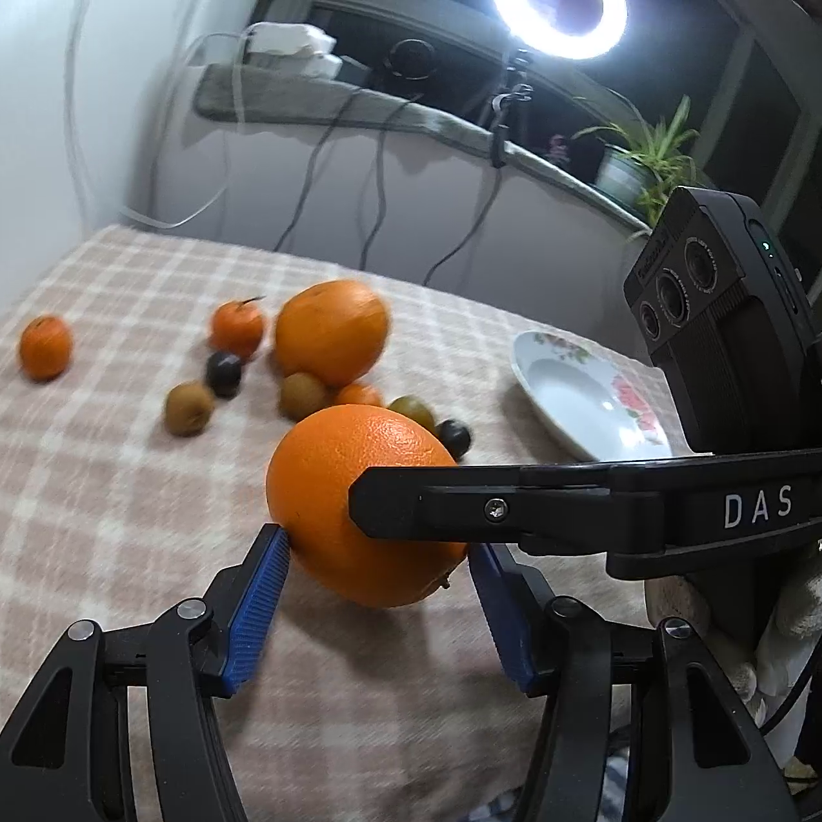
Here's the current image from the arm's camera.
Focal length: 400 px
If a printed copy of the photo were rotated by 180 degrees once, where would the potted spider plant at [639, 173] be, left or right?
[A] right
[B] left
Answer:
[B]
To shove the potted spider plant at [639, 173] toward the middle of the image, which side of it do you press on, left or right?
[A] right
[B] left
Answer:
[A]
